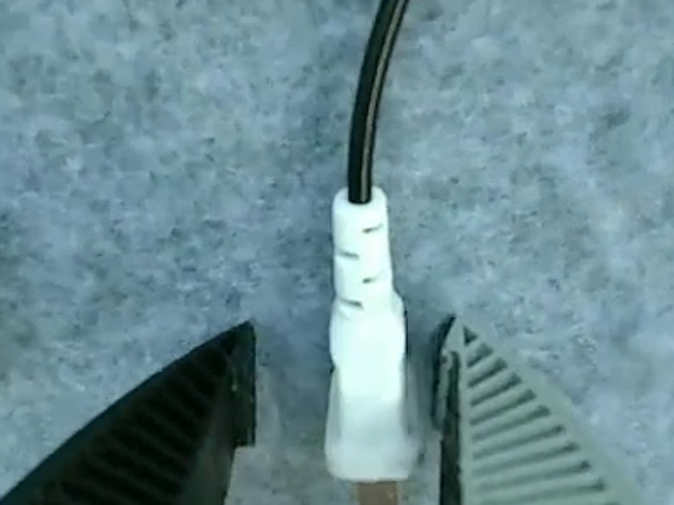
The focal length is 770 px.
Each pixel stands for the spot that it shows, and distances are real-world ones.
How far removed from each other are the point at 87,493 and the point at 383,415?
0.155ft

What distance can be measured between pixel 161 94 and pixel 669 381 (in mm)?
96

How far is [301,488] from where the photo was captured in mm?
143

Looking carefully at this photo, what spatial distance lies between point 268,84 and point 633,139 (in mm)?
52

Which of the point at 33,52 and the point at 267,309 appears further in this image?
the point at 267,309

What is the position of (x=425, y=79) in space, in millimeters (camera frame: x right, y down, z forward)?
(12, -23, 103)

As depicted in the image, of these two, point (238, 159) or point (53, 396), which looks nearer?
point (238, 159)

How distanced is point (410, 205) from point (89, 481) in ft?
0.188

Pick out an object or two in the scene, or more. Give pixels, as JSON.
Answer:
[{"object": "black cord", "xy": [386, 50]}]

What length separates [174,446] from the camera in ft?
0.328

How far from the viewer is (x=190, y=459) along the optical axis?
0.323ft

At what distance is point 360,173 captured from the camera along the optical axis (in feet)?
0.337

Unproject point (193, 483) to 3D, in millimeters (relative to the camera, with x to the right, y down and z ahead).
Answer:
(-18, 29, 97)

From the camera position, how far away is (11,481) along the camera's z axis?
0.452ft

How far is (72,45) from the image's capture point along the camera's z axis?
0.097 metres

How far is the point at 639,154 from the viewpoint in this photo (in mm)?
111

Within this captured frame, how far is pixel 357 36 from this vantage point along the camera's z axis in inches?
3.92
